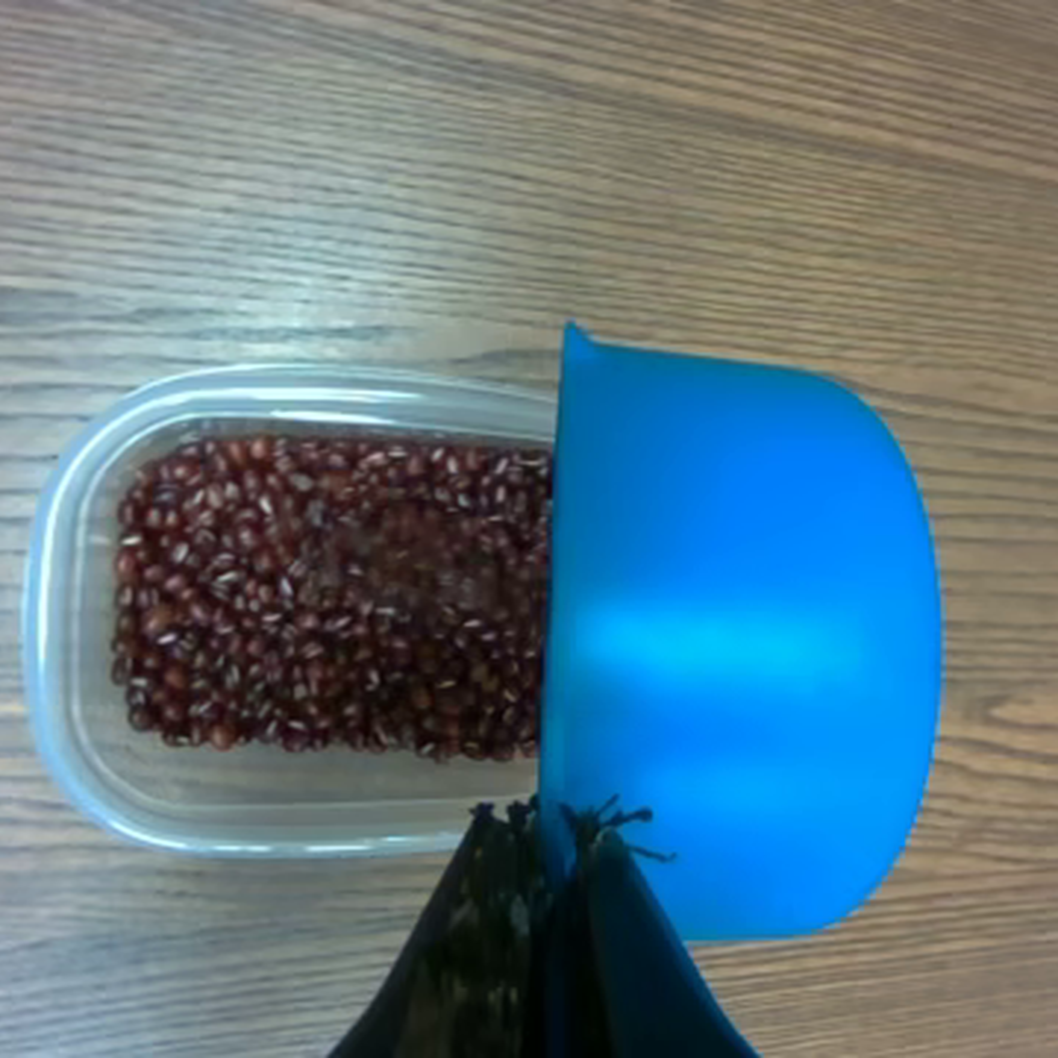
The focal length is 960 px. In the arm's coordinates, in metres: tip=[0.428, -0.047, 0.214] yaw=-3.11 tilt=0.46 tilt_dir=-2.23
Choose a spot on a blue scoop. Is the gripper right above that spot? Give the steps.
Blue scoop: at (742, 686)
Where the gripper would land: (373, 597)
Gap right in the picture ≈ 0.021 m
Gap up in the picture ≈ 0.016 m, after correcting for the viewing angle (in raw pixels, the point is below the landing spot)
Picture right, in the arm's axes = (cos(yaw), sin(yaw)) = (cos(-3.11), sin(-3.11)) = (-1.000, -0.032)
Picture up, in the arm's axes = (-sin(yaw), cos(yaw)) = (0.032, -1.000)
Move = gap right × picture right + gap up × picture up = 0.021 × (-1.000, -0.032) + 0.016 × (0.032, -1.000) = (-0.020, -0.017) m
New position = tip + move = (0.428, -0.047) + (-0.020, -0.017) = (0.408, -0.064) m
Distance to move = √((-0.020)² + (-0.017)²) = 0.026 m
Lined up (within 0.02 m)? 0.026 ≥ 0.02, so no
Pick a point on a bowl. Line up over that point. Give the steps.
Bowl: at (254, 803)
Where the gripper would land: (373, 597)
Gap right in the picture ≈ -0.034 m
Gap up in the picture ≈ -0.054 m
Picture right, in the arm's axes = (cos(yaw), sin(yaw)) = (cos(-3.11), sin(-3.11)) = (-1.000, -0.032)
Picture up, in the arm's axes = (-sin(yaw), cos(yaw)) = (0.032, -1.000)
Move = gap right × picture right + gap up × picture up = -0.034 × (-1.000, -0.032) + (-0.054) × (0.032, -1.000) = (0.032, 0.055) m
New position = tip + move = (0.428, -0.047) + (0.032, 0.055) = (0.460, 0.008) m
Distance to move = √(0.032² + 0.055²) = 0.064 m
Lined up to begin with (within 0.02 m)? 0.064 ≥ 0.02, so no
